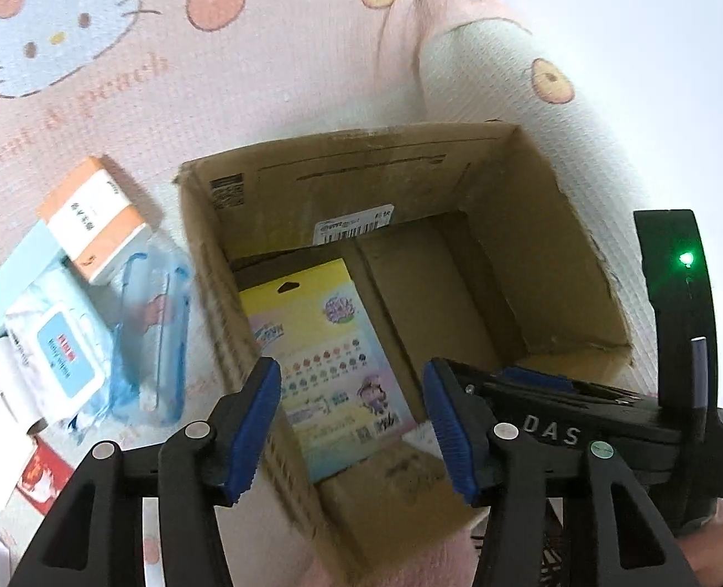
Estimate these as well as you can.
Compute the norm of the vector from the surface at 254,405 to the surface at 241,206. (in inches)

Somewhere around 5.9 inches.

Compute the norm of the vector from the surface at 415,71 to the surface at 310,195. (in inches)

Somewhere around 9.2 inches.

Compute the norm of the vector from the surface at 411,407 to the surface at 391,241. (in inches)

Somewhere around 6.7 inches.

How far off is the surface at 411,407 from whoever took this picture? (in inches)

12.4 inches, roughly.

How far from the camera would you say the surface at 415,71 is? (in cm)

32.7 centimeters or so.

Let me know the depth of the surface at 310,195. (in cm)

The camera is 22.6 centimeters from the surface at 310,195.

